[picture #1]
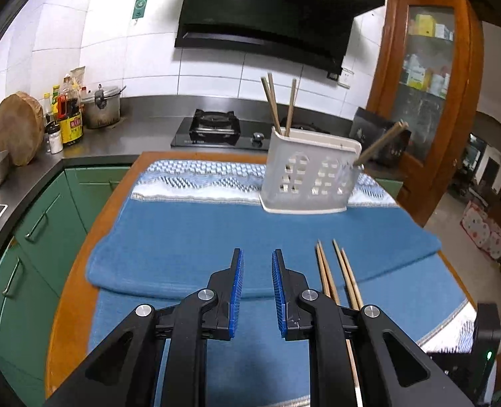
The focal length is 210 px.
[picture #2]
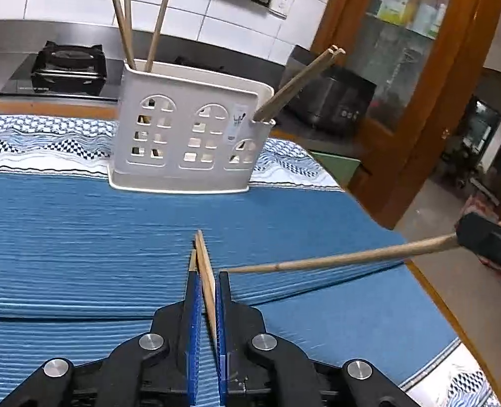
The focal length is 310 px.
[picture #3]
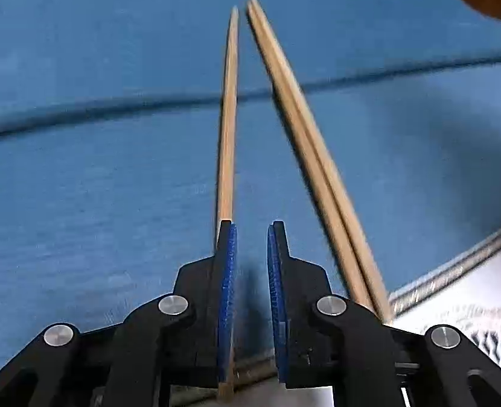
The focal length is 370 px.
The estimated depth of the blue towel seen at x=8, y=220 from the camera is 14.8 cm.
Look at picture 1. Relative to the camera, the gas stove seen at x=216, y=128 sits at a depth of 79.1 cm.
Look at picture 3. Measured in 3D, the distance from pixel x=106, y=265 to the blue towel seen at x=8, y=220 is 5.4 cm.
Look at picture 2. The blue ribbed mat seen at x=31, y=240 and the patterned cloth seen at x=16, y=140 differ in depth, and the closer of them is the blue ribbed mat.
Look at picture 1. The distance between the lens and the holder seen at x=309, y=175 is 34.1 cm.
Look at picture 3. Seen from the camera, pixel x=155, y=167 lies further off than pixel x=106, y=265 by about 3.0 cm.
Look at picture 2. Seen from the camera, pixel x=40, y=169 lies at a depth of 30.6 cm.
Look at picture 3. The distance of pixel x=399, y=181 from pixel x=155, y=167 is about 13.8 cm.
